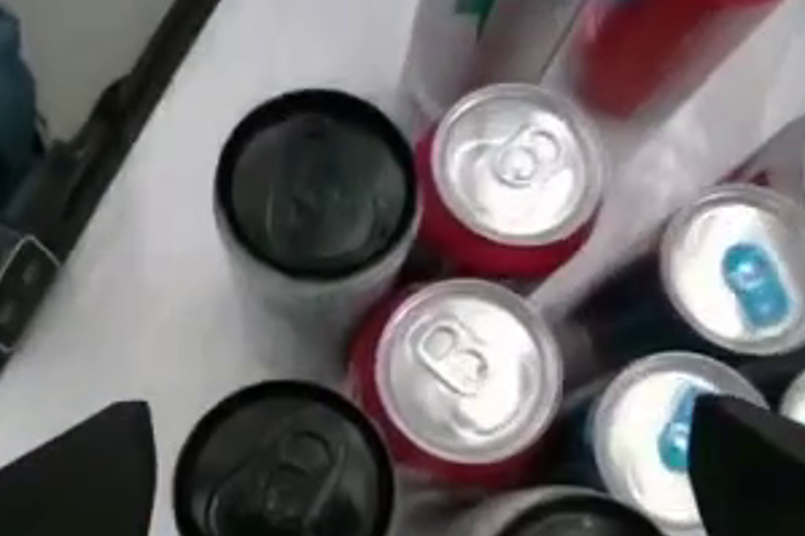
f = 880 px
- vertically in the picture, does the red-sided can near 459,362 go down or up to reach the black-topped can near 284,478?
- down
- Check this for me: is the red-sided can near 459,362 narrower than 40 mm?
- no
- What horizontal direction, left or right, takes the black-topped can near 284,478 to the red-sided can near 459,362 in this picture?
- right
